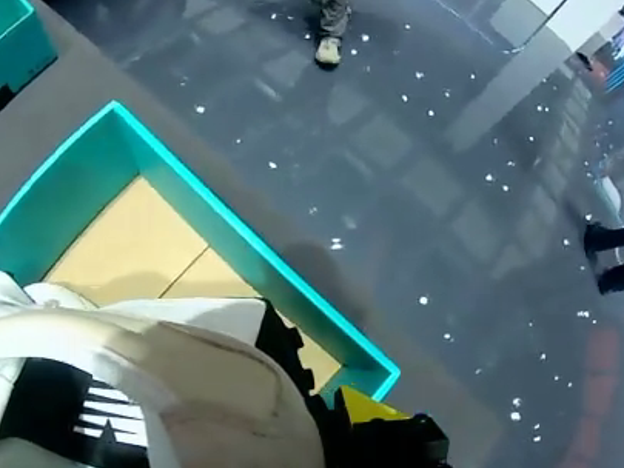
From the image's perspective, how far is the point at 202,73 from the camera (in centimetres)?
46.4

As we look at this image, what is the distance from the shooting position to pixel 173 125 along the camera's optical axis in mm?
427

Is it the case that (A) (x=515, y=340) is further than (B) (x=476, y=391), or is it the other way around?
(A) (x=515, y=340)

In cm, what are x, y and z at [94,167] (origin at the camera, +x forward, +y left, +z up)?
(30.2, 24.0, 8.2)

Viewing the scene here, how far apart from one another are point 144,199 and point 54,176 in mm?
135

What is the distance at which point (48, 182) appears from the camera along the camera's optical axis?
250 mm

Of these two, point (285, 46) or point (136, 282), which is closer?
point (136, 282)

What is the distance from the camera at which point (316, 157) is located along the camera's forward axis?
0.445 metres

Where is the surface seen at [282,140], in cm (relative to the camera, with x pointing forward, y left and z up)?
(44.4, 4.0, 13.1)

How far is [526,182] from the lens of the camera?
516mm

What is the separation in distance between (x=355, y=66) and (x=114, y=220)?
0.450m

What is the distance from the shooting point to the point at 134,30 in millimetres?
481

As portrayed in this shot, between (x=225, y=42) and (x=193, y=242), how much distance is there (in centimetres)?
37.1

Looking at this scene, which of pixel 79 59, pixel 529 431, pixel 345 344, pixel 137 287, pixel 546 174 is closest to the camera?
pixel 345 344

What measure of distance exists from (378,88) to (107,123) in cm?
41.4

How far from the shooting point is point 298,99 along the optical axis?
472 millimetres

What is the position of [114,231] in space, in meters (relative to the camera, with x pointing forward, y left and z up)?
(0.360, 0.248, 0.009)

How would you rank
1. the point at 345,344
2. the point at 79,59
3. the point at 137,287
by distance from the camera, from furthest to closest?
the point at 79,59 > the point at 137,287 > the point at 345,344

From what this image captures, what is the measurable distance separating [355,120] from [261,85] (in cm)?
15.5

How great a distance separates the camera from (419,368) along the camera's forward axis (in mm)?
383

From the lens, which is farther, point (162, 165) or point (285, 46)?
point (285, 46)

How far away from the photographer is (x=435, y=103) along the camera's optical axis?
524mm

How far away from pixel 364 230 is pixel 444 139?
0.230 m
